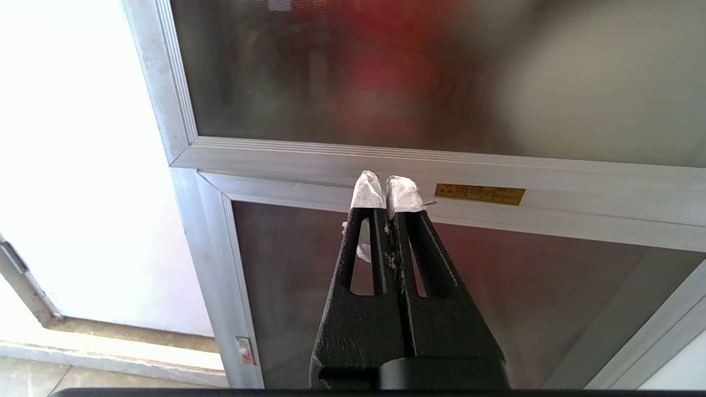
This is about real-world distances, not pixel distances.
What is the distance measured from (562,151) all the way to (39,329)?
140.3cm

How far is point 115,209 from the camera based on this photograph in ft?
2.46

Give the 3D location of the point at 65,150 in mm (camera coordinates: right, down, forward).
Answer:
(-544, -92, 670)

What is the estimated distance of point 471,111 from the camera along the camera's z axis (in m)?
0.33

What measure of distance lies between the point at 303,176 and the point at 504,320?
34.8 centimetres

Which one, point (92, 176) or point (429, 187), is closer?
point (429, 187)

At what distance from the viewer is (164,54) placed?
320 millimetres

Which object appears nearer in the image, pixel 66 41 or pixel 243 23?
pixel 243 23

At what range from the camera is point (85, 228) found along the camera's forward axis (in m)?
0.79

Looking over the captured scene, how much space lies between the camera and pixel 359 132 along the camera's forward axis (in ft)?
1.18

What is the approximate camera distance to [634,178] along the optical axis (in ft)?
1.12

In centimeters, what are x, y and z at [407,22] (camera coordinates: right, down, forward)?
(4.7, -14.9, 29.7)

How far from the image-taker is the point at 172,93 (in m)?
0.34

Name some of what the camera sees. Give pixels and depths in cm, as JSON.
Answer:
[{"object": "orange label", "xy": [478, 193], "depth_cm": 36.4}, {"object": "door", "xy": [358, 71], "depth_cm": 32.4}, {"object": "smaller dark panel", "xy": [524, 287], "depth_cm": 44.6}, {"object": "small red-marked latch", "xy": [244, 349], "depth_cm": 60.4}]

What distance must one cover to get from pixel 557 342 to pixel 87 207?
0.92m

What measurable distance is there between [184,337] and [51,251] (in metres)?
0.40

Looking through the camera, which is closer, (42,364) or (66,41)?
(66,41)

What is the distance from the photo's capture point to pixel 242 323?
0.56m
